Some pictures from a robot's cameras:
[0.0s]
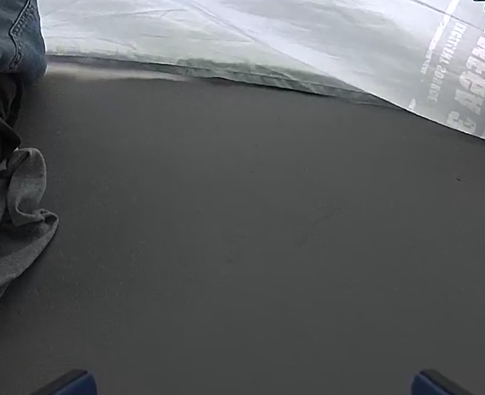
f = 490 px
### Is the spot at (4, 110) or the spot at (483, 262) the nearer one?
The spot at (483, 262)

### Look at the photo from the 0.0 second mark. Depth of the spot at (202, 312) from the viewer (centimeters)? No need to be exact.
34 centimeters

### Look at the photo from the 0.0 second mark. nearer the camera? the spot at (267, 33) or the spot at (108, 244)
The spot at (108, 244)

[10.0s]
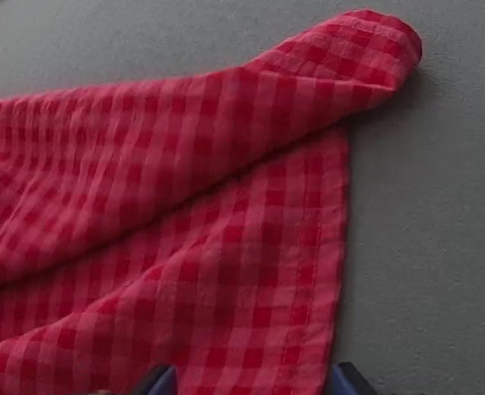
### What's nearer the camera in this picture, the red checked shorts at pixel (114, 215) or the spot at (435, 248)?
The spot at (435, 248)

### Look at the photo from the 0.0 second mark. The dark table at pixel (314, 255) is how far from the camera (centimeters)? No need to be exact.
37 centimeters

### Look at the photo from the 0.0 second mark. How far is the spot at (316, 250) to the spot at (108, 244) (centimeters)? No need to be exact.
16 centimeters

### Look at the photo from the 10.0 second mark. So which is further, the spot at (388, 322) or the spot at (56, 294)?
The spot at (56, 294)

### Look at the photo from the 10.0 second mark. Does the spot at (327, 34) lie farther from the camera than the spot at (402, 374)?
Yes

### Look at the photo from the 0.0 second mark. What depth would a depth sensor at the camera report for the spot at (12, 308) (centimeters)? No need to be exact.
35 centimeters

